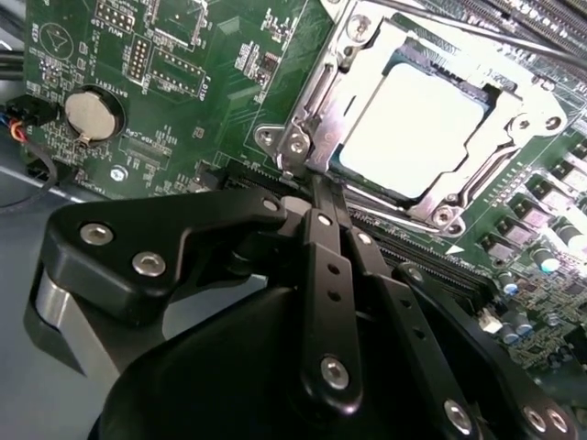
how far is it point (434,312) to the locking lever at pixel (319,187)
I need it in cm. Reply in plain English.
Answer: Straight line: 6.1 cm.
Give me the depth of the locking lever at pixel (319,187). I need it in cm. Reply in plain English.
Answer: Estimated at 14.0 cm.
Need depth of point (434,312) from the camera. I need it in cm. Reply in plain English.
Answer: Approximately 10.4 cm.
